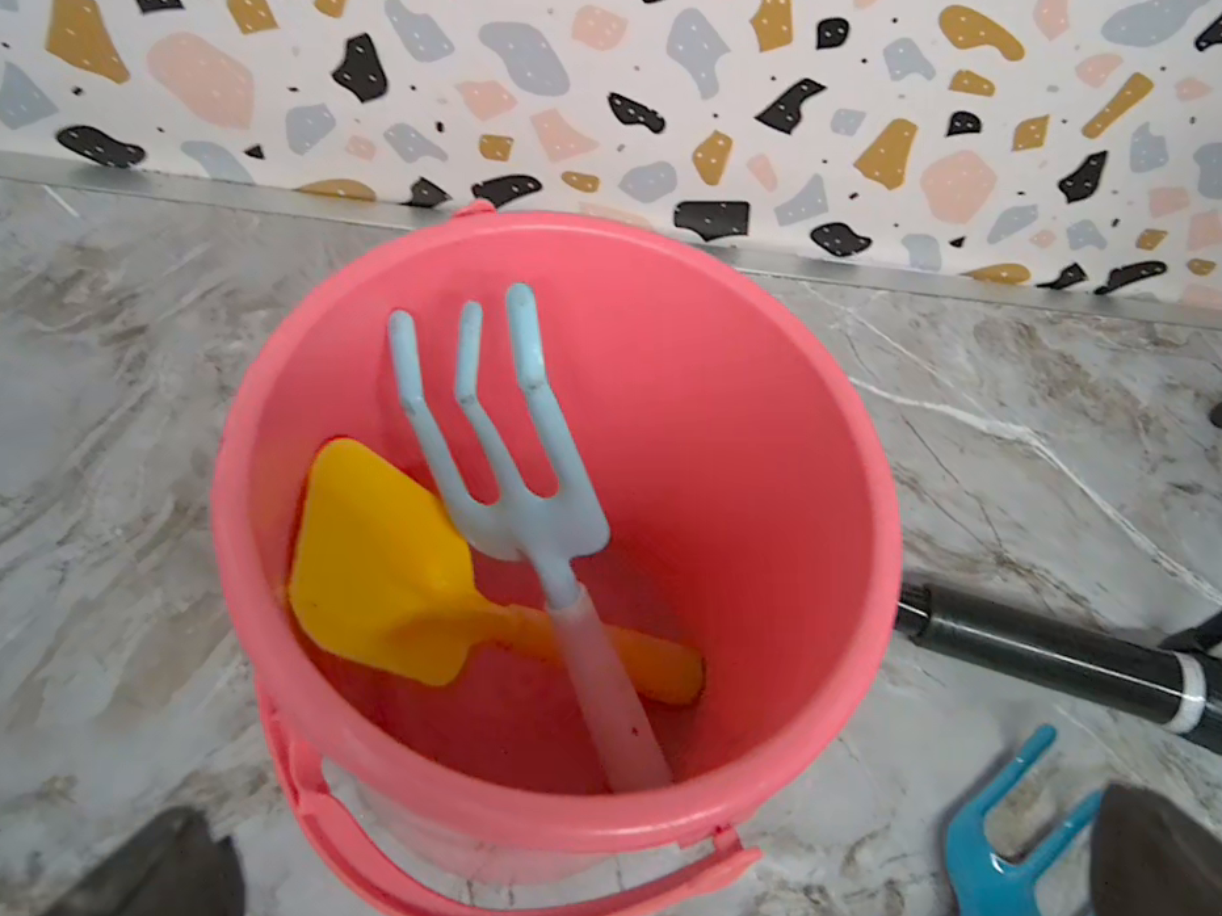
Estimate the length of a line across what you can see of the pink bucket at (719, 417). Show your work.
Physical span ≈ 19.7 cm
Opposite edges: (248, 654), (886, 466)
Apparent span = √((886 − 248)² + (654 − 466)²) = 665 px
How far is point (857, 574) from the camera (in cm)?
28.1
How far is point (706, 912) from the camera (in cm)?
36.6
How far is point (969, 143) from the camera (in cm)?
60.2
